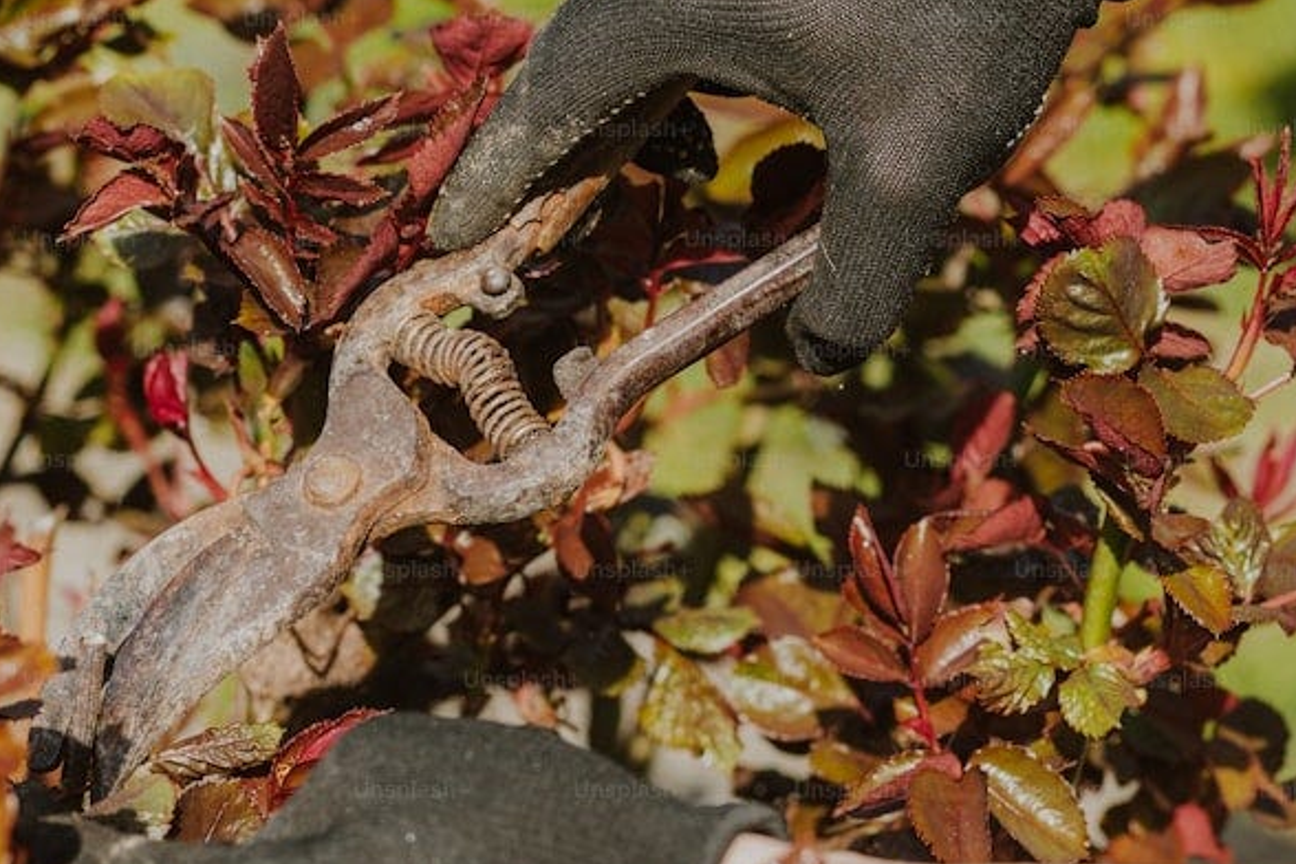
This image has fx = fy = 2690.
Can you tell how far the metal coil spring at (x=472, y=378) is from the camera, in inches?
About 23 in from the camera.
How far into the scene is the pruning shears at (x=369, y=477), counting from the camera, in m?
Maybe 0.59 m.
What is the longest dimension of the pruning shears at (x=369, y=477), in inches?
It's 8 in long.
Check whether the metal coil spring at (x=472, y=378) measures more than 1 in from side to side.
No
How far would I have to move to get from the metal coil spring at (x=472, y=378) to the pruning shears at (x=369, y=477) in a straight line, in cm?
They're about 3 cm apart.
